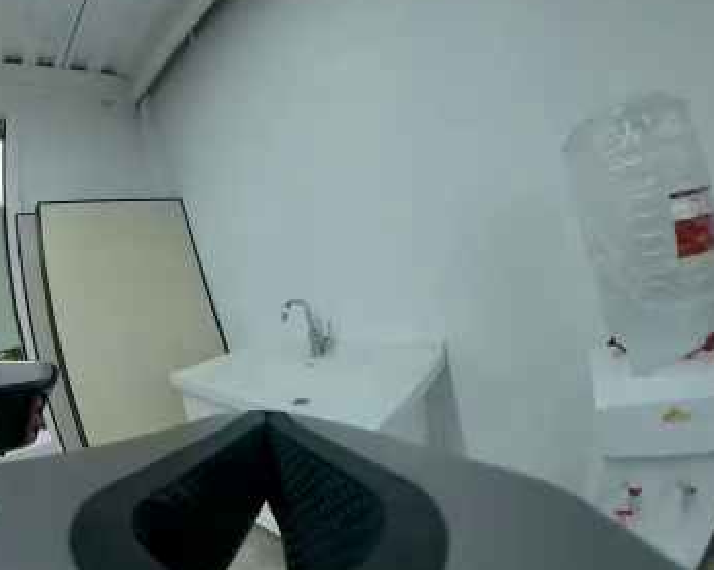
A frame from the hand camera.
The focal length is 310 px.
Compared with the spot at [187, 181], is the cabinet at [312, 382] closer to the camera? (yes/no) yes
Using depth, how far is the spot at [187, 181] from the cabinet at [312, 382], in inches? 60.9 in
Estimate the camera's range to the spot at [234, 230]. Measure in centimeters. 156.1 cm
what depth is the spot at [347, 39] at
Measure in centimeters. 102.7 cm
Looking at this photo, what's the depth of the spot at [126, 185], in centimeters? 175.3 cm
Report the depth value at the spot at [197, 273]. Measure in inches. 69.0 in
